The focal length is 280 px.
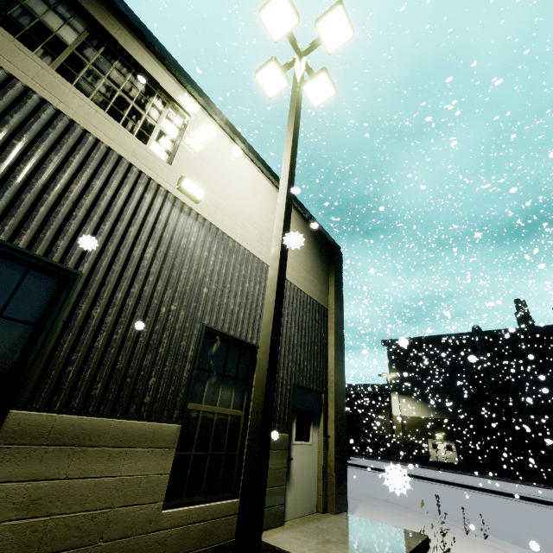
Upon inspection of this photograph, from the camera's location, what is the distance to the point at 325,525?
5.45 meters

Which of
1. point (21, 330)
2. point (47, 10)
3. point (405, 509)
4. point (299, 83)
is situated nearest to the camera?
point (21, 330)

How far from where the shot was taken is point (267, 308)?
3508 millimetres

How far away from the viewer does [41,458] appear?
279 cm

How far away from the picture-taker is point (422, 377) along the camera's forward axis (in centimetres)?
3934

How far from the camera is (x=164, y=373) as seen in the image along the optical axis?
13.1 feet

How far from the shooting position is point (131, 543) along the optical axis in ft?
10.6

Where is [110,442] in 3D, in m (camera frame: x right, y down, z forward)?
(-1.98, 1.98, 3.29)

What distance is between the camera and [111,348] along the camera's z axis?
3525 millimetres

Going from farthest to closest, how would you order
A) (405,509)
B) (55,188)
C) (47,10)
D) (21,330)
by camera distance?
(405,509), (47,10), (55,188), (21,330)

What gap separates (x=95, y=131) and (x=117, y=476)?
4.56m

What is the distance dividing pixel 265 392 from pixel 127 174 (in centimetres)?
377

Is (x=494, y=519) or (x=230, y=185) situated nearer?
(x=230, y=185)

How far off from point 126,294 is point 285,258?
2256 millimetres

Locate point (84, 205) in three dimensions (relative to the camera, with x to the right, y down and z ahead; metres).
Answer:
(-2.53, -0.94, 3.64)

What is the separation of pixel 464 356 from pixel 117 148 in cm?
4470

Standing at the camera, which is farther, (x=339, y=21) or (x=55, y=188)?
(x=339, y=21)

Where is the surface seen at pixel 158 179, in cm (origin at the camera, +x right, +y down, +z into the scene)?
(-199, -164, 467)

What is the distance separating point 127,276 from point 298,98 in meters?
4.82

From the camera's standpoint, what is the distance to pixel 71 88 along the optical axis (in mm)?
3842

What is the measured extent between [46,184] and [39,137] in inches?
23.9

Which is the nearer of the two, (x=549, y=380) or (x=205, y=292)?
(x=205, y=292)

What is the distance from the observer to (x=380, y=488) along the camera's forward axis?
1320cm
